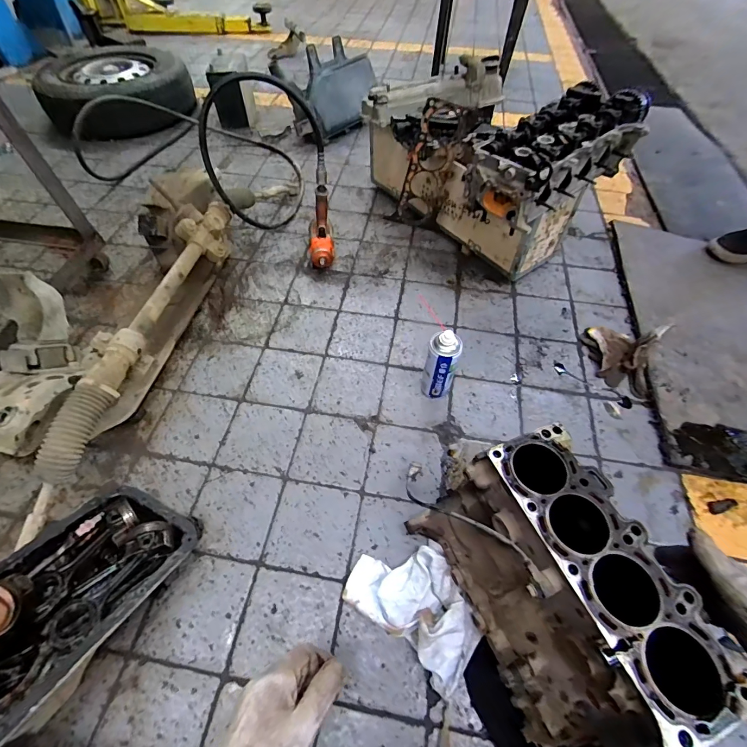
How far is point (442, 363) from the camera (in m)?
0.76
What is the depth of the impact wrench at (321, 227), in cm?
107.0
